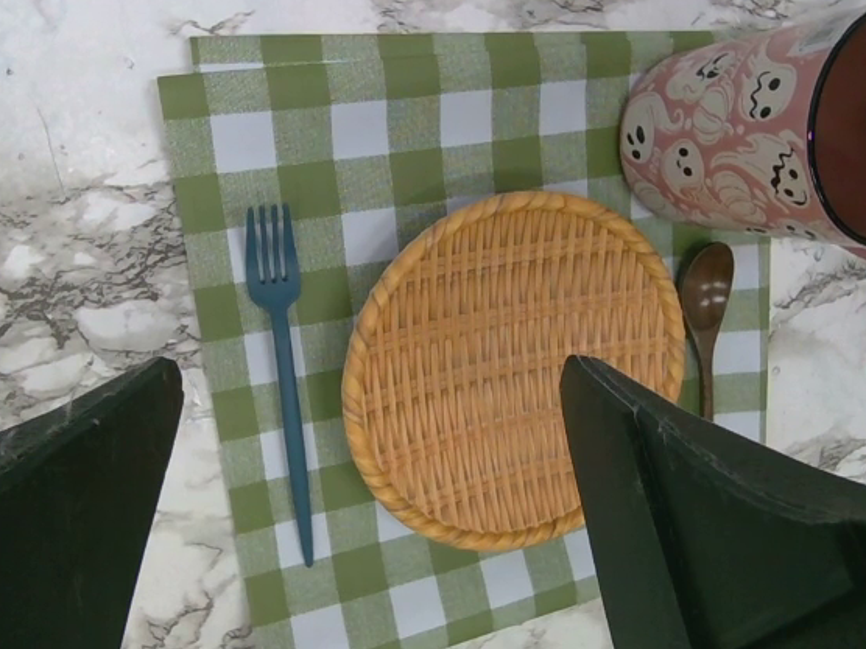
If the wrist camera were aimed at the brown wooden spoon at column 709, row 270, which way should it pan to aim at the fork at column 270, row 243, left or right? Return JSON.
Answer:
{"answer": "left"}
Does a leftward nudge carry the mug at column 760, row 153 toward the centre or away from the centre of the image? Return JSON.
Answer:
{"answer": "toward the centre"}
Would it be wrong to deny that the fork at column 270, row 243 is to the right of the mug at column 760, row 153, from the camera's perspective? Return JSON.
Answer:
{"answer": "no"}
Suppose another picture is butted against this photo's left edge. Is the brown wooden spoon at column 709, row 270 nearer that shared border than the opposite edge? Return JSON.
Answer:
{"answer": "no"}
